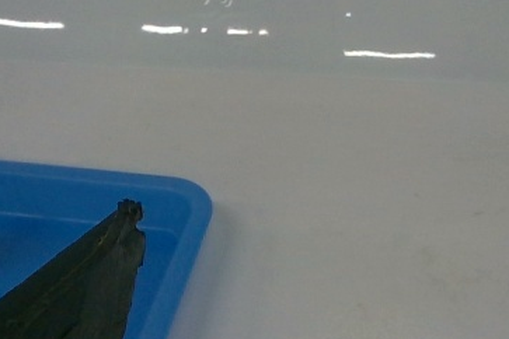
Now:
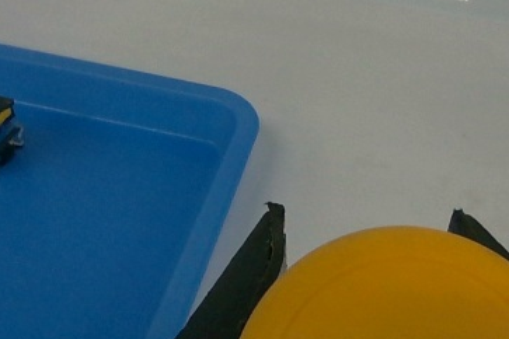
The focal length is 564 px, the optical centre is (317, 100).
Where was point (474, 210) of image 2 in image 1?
[429, 266]
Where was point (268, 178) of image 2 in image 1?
[226, 259]
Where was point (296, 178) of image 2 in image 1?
[253, 255]
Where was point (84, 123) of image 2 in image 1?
[48, 225]
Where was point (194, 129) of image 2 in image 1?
[153, 219]
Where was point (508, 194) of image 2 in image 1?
[458, 247]
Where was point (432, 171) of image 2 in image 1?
[385, 234]
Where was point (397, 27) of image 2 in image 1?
[348, 98]
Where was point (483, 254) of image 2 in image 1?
on the gripper
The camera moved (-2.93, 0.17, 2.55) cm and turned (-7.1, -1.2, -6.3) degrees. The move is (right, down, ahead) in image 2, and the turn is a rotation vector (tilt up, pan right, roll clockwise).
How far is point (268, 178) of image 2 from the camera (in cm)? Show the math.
Match in image 1: (226, 259)
Lens distortion: small
With the camera's turn undone = (226, 259) rotated by (7.1, 1.2, 6.3) degrees = (228, 176)
Parallax in x = 228 - 268 = -40 px
Pixels from centre = 228 - 317 = -89 px
Depth = (focal length × move right - pixels from centre × move ahead) / parallax = (564 × (-2.93) - (-89) × 2.55) / (-40) = (-1652.52 - (-226.95)) / (-40) = -1425.57 / (-40) = 35.6 cm
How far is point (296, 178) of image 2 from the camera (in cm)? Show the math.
Match in image 1: (253, 255)
Lens distortion: small
With the camera's turn undone = (253, 255) rotated by (7.1, 1.2, 6.3) degrees = (254, 175)
Parallax in x = 254 - 296 = -42 px
Pixels from centre = 254 - 317 = -63 px
Depth = (focal length × move right - pixels from centre × move ahead) / parallax = (564 × (-2.93) - (-63) × 2.55) / (-42) = (-1652.52 - (-160.65)) / (-42) = -1491.87 / (-42) = 35.5 cm
